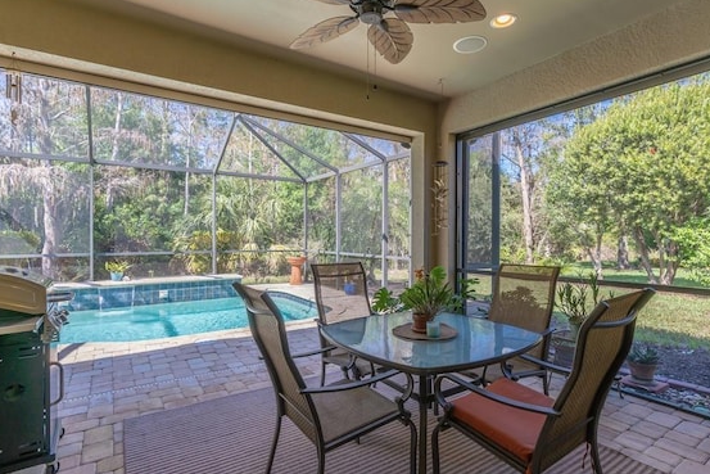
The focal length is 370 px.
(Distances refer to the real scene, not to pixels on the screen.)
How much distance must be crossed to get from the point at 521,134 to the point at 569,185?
80cm

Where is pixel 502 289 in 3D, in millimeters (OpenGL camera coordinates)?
(1170, -415, -2871)

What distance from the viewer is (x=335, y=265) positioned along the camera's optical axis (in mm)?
3088

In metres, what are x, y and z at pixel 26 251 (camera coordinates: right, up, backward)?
(-4.98, -0.21, -5.84)

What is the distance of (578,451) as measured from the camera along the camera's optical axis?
2.17 meters

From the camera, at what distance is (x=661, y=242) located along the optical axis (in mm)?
2939

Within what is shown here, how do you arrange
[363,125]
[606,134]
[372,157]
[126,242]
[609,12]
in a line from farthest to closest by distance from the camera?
[126,242]
[372,157]
[363,125]
[606,134]
[609,12]

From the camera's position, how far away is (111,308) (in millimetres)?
6903

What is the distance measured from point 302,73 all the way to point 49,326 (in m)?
2.79

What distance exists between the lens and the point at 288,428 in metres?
2.54

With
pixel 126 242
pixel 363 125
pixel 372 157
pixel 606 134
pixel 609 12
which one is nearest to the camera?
pixel 609 12

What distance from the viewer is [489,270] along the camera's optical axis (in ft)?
14.0

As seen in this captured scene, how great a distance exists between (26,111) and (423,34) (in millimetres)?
5651

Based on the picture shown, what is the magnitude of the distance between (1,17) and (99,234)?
4.94m

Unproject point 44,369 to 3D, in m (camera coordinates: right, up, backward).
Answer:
(-1.67, -0.71, -2.07)

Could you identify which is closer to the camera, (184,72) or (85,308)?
(184,72)

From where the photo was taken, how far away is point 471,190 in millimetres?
4573

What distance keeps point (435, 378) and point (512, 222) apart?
2.75 metres

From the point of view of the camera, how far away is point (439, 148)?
4.63m

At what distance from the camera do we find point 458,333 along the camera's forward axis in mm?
2274

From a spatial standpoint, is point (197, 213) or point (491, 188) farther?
point (197, 213)

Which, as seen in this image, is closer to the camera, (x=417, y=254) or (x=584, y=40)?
(x=584, y=40)

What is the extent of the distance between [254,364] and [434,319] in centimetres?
229
